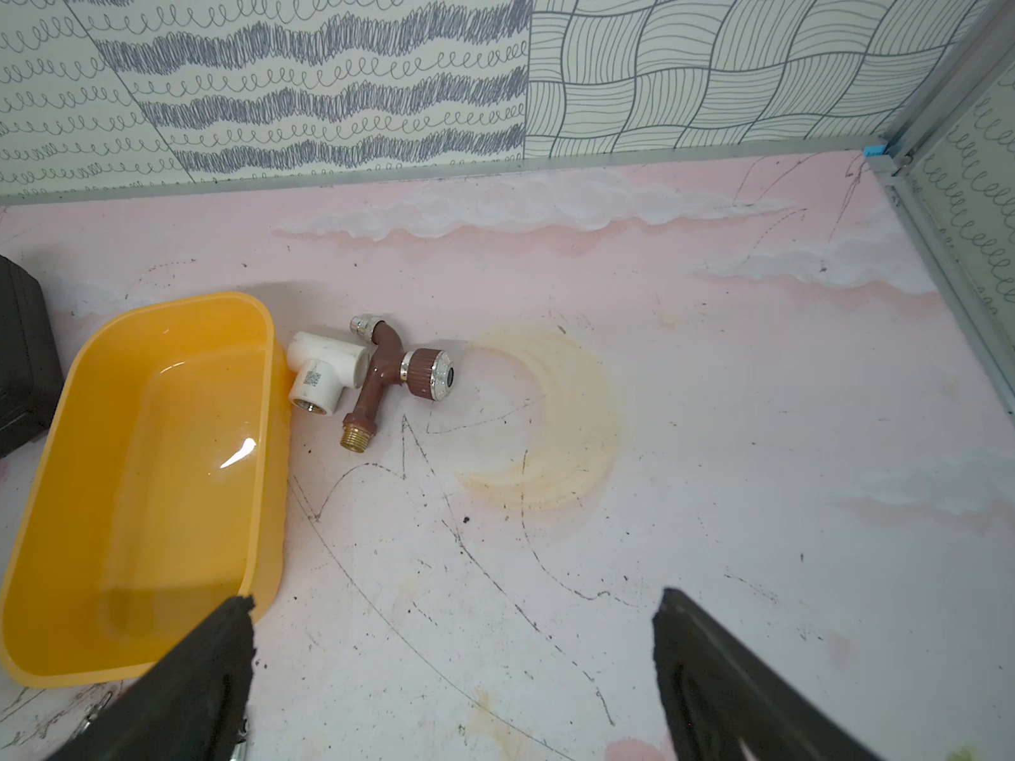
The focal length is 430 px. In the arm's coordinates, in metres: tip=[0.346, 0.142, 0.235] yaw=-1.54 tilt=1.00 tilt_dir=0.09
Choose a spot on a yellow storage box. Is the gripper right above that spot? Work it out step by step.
Yellow storage box: pixel (151, 532)
Going straight down, the gripper lands at: (483, 631)
Error right in the picture ~ -0.256 m
Error up in the picture ~ 0.061 m
Picture right, in the arm's axes = (cos(yaw), sin(yaw)) = (cos(-1.54), sin(-1.54)) = (0.031, -1.000)
Picture up, in the arm's axes = (-sin(yaw), cos(yaw)) = (1.000, 0.031)
Move = error right * picture right + error up * picture up = -0.256 * (0.031, -1.000) + 0.061 * (1.000, 0.031) = (0.053, 0.258) m
Target = tip + move = (0.346, 0.142) + (0.053, 0.258) = (0.399, 0.400) m
Length of the move = sqrt(0.053**2 + 0.258**2) = 0.263 m
Lined up (within 0.02 m)? 0.263 >= 0.02, so no
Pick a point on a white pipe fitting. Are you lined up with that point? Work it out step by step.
White pipe fitting: pixel (329, 363)
Going straight down, the gripper lands at: (483, 631)
Error right in the picture ~ -0.117 m
Error up in the picture ~ 0.176 m
Picture right, in the arm's axes = (cos(yaw), sin(yaw)) = (cos(-1.54), sin(-1.54)) = (0.031, -1.000)
Picture up, in the arm's axes = (-sin(yaw), cos(yaw)) = (1.000, 0.031)
Move = error right * picture right + error up * picture up = -0.117 * (0.031, -1.000) + 0.176 * (1.000, 0.031) = (0.172, 0.122) m
Target = tip + move = (0.346, 0.142) + (0.172, 0.122) = (0.518, 0.264) m
Length of the move = sqrt(0.172**2 + 0.122**2) = 0.211 m
Lined up (within 0.02 m)? 0.211 >= 0.02, so no
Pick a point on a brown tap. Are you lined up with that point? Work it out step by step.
Brown tap: pixel (422, 368)
Going straight down, the gripper lands at: (483, 631)
Error right in the picture ~ -0.040 m
Error up in the picture ~ 0.164 m
Picture right, in the arm's axes = (cos(yaw), sin(yaw)) = (cos(-1.54), sin(-1.54)) = (0.031, -1.000)
Picture up, in the arm's axes = (-sin(yaw), cos(yaw)) = (1.000, 0.031)
Move = error right * picture right + error up * picture up = -0.040 * (0.031, -1.000) + 0.164 * (1.000, 0.031) = (0.163, 0.045) m
Target = tip + move = (0.346, 0.142) + (0.163, 0.045) = (0.509, 0.187) m
Length of the move = sqrt(0.163**2 + 0.045**2) = 0.169 m
Lined up (within 0.02 m)? 0.169 >= 0.02, so no
